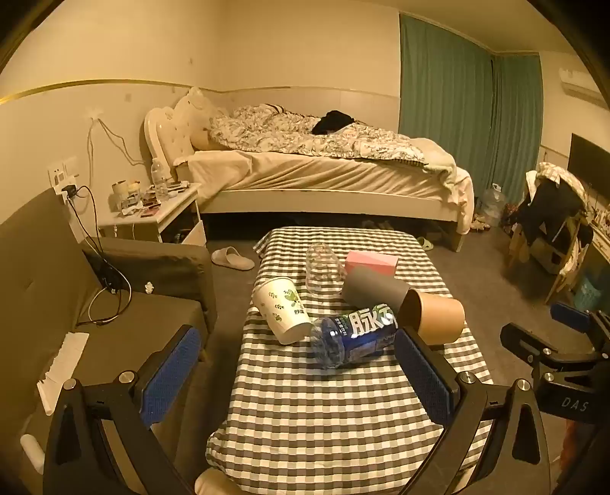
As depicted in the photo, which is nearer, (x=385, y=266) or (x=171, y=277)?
(x=385, y=266)

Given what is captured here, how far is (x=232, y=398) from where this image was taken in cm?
25.8

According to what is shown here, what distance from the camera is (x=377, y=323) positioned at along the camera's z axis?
286mm

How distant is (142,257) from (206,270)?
234mm

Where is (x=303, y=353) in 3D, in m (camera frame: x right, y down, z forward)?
(0.010, 0.133, 0.321)

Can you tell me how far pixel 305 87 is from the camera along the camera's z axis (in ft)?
6.977

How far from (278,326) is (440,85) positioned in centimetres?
341.4

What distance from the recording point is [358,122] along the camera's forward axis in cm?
205.6

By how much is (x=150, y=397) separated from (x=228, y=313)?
101.4cm

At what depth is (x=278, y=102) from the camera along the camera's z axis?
87.98 inches

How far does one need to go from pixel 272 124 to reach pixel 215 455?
1.995 meters

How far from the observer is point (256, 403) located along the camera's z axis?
25.4cm

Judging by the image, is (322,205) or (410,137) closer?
(322,205)

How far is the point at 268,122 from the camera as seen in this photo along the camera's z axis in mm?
1677

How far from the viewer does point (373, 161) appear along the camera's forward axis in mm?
1210

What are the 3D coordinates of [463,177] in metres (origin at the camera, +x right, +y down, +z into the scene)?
(1.093, -0.550, 1.182)

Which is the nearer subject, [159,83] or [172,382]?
[172,382]

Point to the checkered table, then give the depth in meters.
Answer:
(324, 419), 0.237 meters
